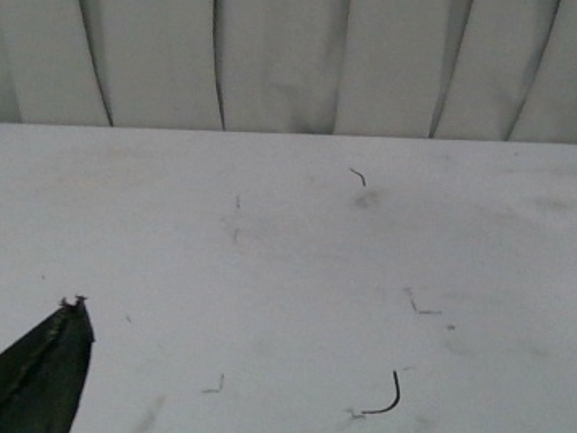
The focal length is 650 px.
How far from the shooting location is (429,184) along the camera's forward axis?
2.063ft

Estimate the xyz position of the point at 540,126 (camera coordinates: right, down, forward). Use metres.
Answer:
(0.273, -0.098, 0.690)

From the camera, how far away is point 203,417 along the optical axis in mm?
393

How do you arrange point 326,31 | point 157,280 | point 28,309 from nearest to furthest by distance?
point 28,309, point 157,280, point 326,31

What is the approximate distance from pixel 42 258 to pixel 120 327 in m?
0.108

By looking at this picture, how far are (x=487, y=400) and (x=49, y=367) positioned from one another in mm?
379

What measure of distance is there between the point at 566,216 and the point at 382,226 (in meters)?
0.176

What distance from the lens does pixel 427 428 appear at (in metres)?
0.395

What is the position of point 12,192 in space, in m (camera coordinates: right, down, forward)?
(-0.254, -0.022, 0.587)

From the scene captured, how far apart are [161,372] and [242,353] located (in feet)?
0.178

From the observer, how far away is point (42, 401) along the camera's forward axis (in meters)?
0.085

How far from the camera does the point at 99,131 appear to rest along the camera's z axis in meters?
0.690

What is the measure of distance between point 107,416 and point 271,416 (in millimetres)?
98

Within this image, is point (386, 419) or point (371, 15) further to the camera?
point (371, 15)

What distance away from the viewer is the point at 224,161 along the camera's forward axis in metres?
0.649

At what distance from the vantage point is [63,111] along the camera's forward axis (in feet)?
2.241

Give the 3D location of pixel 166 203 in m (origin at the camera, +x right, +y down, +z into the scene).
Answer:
(-0.110, -0.012, 0.583)

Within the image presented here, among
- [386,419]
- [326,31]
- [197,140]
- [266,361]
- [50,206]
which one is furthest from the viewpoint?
[197,140]

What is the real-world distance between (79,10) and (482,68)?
1.312 ft

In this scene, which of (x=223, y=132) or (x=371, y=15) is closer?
(x=371, y=15)

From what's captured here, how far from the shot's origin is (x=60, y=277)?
496 millimetres

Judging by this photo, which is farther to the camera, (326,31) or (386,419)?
(326,31)

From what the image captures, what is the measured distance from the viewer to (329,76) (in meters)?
0.660
